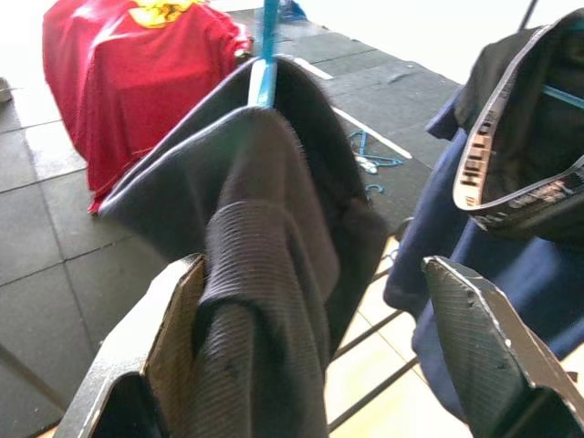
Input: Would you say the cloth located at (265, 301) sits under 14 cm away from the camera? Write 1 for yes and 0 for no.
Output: 1
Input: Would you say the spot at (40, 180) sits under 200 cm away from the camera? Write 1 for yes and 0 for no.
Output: 1
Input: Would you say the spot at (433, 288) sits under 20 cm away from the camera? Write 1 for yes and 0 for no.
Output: 1
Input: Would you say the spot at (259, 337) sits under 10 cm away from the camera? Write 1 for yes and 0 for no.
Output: 1
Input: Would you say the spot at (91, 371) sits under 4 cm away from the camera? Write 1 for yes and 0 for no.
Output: 0
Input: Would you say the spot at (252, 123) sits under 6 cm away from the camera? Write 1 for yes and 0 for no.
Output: 0
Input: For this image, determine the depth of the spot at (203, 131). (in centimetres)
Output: 12.3
